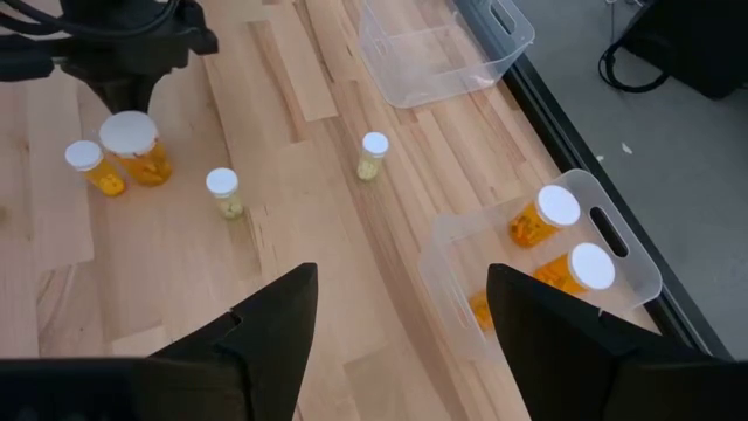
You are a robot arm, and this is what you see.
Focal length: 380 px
Query: Which way should the wrist camera pan, right or left, to push the white cap at (590,263) out of the image soonest?
Result: left
Query: With x increasing toward the image's left edge, which of the bottle at (84,156) or the white cap at (590,263) has the larger x?
Result: the bottle
Query: Which half of the picture (right or left) would you mask so that the bottle at (84,156) disappears?
Result: left
